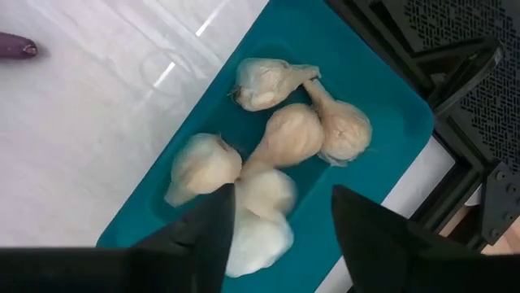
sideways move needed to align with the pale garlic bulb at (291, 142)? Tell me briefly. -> Close to 9 millimeters to the right.
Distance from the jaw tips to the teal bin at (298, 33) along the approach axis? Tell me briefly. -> Looks like 116 millimeters.
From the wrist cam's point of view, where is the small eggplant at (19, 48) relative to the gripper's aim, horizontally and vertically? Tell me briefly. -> Shift 158 millimeters to the left and 56 millimeters up.
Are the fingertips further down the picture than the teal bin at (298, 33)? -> Yes.
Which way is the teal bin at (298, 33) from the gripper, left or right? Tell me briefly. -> right
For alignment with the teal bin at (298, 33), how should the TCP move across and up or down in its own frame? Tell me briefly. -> Go 18 millimeters to the right and 66 millimeters up.
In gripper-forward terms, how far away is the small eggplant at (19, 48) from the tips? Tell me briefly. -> About 74 millimeters along the axis.
